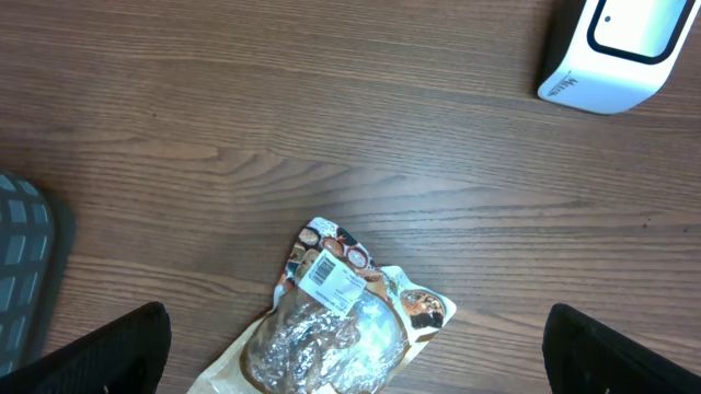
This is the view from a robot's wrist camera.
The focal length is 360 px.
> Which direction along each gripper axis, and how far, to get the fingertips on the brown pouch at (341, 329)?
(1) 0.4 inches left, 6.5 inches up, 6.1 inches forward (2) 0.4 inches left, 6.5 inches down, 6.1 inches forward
(2) 0.4 inches left, 6.5 inches down, 6.1 inches forward
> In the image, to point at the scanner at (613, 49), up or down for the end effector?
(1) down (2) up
(2) up
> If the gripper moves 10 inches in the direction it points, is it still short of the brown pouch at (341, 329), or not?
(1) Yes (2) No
(2) No
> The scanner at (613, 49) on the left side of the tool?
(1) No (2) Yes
(1) No
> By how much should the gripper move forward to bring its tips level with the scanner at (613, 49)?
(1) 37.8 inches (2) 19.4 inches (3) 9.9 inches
(3) 9.9 inches
